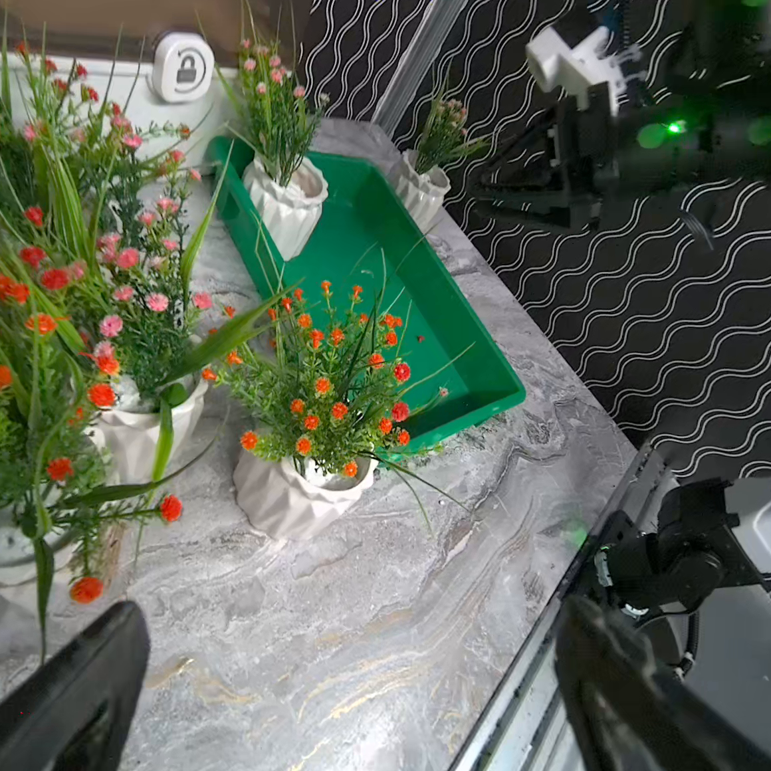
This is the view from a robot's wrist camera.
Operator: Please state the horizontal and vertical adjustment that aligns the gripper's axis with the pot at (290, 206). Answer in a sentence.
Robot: Slide 6.6cm left and 2.9cm up.
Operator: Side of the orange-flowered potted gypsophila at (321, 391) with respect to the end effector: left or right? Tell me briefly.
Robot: Looks like left.
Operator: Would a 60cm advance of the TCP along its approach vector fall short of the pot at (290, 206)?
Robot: no
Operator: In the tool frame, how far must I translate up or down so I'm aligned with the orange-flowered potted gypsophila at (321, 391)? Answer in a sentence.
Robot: Shift 2.8cm down.
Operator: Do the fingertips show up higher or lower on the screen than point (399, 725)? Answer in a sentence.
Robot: In the picture, the fingertips appear higher than point (399, 725).
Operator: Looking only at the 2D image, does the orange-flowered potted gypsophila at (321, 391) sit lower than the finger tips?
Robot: No.
